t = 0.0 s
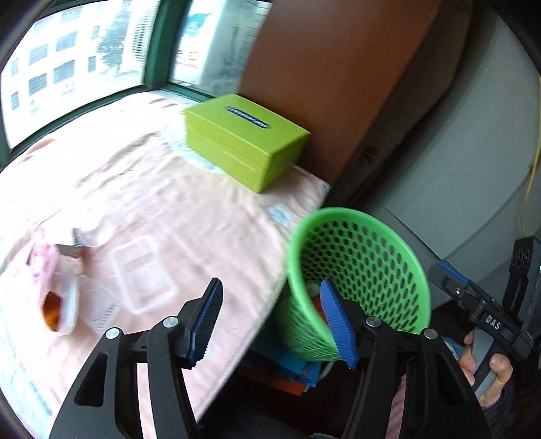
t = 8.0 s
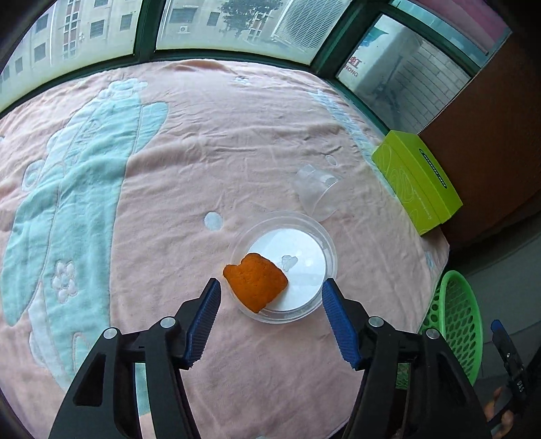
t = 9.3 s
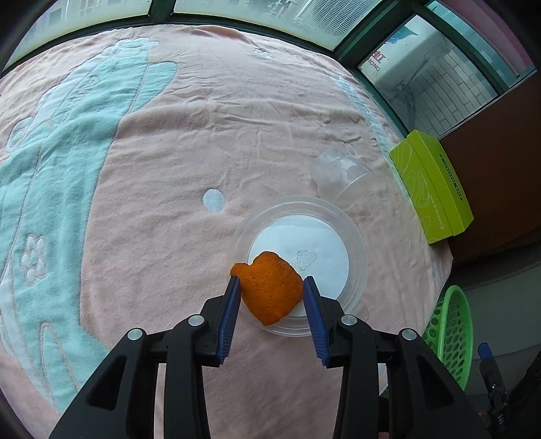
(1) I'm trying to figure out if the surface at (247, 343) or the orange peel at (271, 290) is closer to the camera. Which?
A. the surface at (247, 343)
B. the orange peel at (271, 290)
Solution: B
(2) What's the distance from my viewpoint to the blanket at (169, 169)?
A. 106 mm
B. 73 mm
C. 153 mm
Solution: C
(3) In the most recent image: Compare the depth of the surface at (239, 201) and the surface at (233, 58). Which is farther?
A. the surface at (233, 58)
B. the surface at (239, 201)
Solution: A
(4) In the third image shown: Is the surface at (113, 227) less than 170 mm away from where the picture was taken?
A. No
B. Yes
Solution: B
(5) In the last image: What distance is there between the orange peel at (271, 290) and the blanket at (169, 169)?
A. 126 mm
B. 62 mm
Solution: A
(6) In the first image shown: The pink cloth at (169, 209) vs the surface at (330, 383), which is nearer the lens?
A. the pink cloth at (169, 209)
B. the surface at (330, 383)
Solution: A
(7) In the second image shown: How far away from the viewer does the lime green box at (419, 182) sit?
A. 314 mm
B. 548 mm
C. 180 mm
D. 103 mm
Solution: A
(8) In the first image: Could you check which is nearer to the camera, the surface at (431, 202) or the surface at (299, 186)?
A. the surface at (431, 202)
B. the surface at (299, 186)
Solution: B
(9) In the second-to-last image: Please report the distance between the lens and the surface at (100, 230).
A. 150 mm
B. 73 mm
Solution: A
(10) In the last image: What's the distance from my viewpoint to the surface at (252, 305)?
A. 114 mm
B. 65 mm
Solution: A
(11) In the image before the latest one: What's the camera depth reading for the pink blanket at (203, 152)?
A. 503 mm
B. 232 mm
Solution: B
